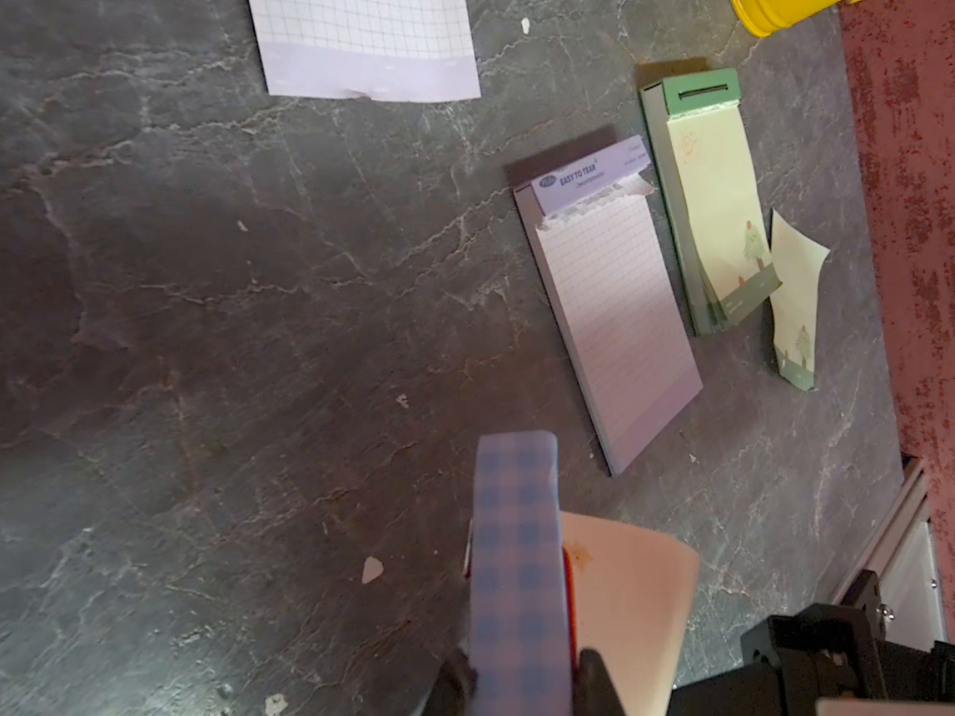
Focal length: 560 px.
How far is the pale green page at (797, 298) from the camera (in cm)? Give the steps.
Physical size ~ 12.0 cm
Edge pixels: (794, 384), (800, 233)
Apparent size = sqrt((800 - 794)**2 + (384 - 233)**2) = 151 px
Distance = focal length * physical size / apparent size = 560 * 12.0 / 151 = 44.5 cm
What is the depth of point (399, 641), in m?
0.214
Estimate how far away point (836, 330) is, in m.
0.516
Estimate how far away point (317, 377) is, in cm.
19.8
